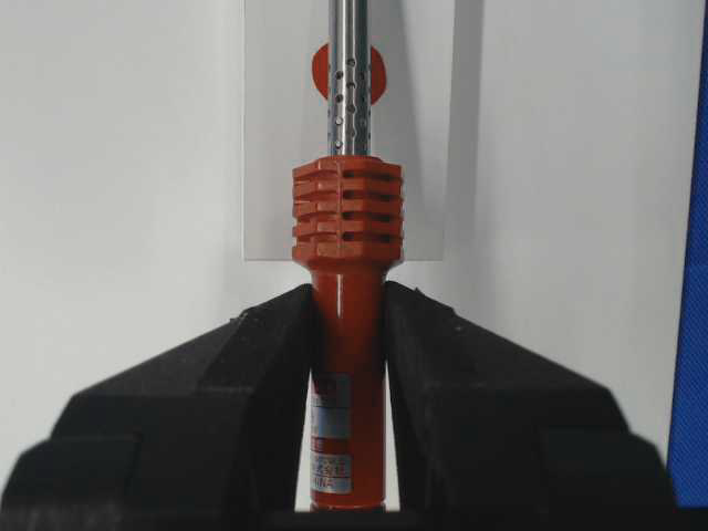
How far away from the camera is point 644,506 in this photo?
68 millimetres

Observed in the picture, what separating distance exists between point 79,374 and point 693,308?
0.19 m

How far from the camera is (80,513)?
6.5cm

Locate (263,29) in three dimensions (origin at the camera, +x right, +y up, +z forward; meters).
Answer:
(-0.022, 0.063, 0.184)

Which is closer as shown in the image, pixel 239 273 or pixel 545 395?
pixel 545 395

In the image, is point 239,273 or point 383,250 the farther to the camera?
point 239,273

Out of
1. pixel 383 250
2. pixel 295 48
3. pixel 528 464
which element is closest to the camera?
pixel 528 464

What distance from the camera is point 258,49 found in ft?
0.61

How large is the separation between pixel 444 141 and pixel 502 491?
0.14 metres

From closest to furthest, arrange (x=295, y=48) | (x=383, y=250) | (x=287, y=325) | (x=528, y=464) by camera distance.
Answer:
1. (x=528, y=464)
2. (x=287, y=325)
3. (x=383, y=250)
4. (x=295, y=48)

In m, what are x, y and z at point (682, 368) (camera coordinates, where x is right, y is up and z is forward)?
(0.106, -0.030, 0.229)

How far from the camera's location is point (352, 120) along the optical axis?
0.16 m

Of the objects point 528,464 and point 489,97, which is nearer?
point 528,464

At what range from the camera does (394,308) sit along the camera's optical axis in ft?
0.45

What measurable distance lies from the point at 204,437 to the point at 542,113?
167mm

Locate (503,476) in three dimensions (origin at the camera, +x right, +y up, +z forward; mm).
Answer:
(15, -20, 71)

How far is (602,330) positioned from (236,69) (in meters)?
0.13

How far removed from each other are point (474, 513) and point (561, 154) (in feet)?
0.54

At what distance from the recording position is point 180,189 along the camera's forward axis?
0.20 metres

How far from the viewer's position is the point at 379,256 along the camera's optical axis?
148 millimetres

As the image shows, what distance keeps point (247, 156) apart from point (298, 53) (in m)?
0.03

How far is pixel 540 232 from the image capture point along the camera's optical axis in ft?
0.71

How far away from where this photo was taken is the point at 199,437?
74 millimetres
